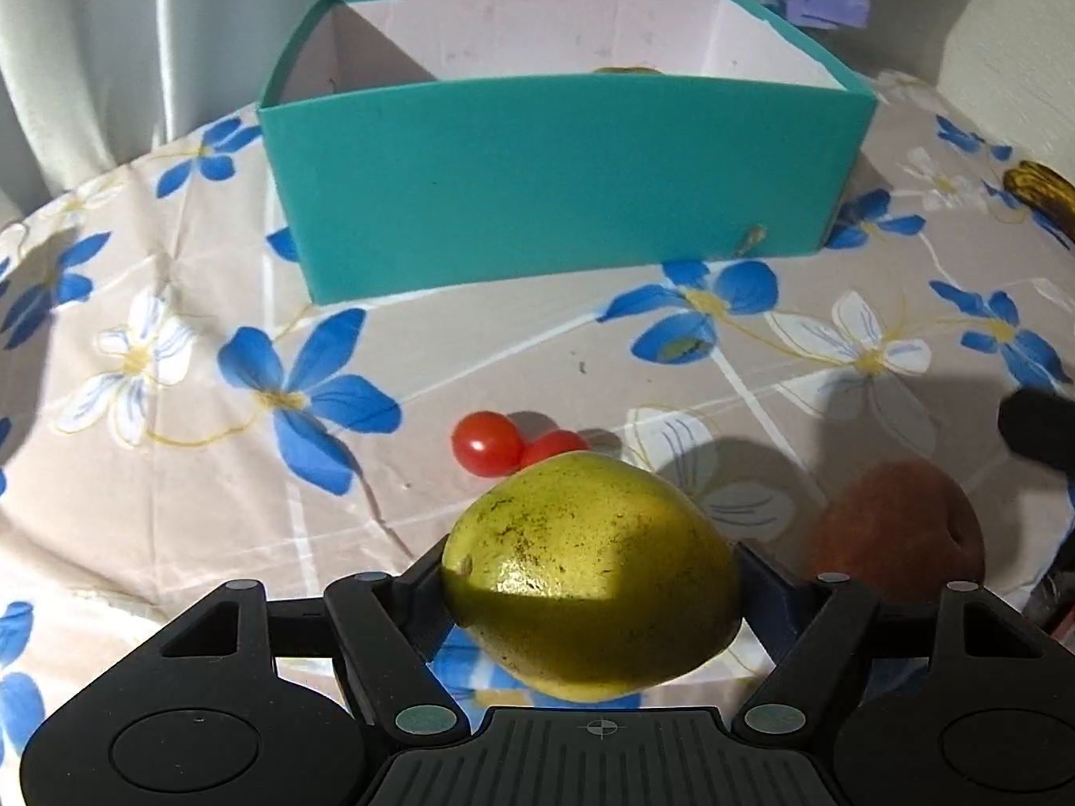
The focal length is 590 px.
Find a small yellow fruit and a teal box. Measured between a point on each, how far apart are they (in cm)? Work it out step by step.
Small yellow fruit: pixel (587, 573), depth ≈ 10.6 cm
Teal box: pixel (477, 127), depth ≈ 21.8 cm
Gap in the image plane ≈ 15.1 cm
Depth gap = 21.8 − 10.6 = 11.2 cm
Total distance = √(gap in the image plane² + depth gap²) = √(15.1² + 11.2²) = 18.8 cm
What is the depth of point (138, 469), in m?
0.207
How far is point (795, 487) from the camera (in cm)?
23.6
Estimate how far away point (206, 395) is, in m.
0.231
